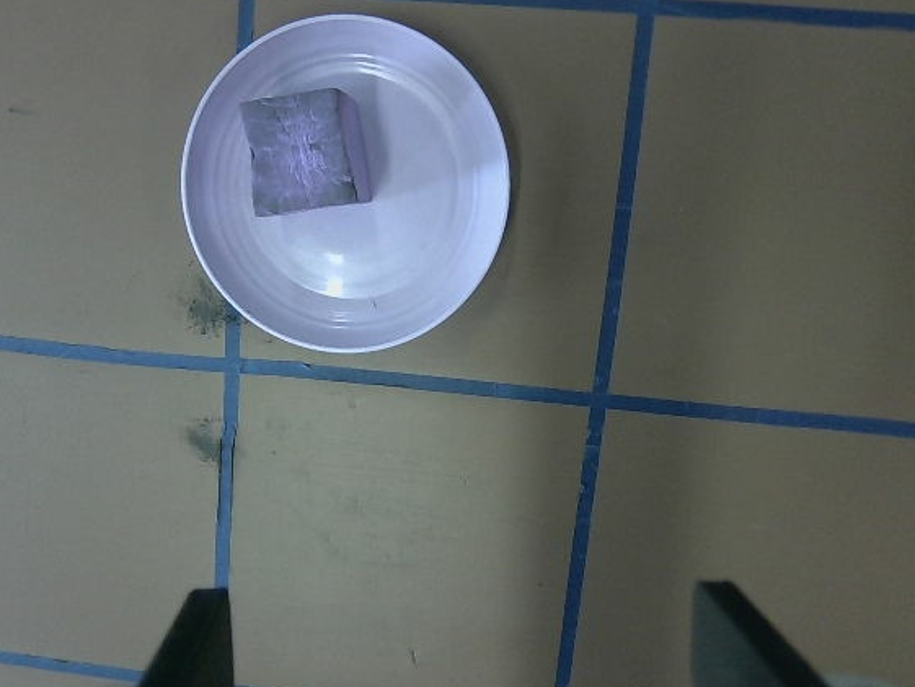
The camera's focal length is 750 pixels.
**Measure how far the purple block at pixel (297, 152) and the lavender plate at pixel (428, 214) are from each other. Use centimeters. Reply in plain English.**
The estimated distance from the lavender plate at pixel (428, 214) to the purple block at pixel (297, 152) is 9.6 centimeters.

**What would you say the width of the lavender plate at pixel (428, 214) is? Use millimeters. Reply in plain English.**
The estimated width of the lavender plate at pixel (428, 214) is 199 millimeters.

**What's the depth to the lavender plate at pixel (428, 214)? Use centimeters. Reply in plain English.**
The distance between the lens and the lavender plate at pixel (428, 214) is 47.0 centimeters.

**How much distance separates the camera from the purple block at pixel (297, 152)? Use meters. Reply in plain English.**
The estimated depth of the purple block at pixel (297, 152) from the camera is 0.414 meters.

